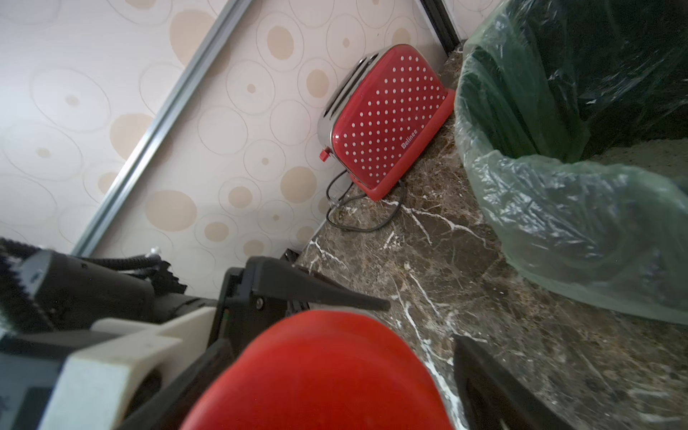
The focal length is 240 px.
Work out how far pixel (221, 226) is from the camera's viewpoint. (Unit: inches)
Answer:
25.5 inches
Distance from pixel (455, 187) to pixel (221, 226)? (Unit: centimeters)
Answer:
57.8 centimeters
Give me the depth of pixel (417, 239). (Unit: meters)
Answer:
0.446 meters
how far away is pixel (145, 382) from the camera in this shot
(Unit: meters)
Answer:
0.078 meters
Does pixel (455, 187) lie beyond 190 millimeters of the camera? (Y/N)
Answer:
Y
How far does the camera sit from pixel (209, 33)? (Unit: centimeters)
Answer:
45.6 centimeters
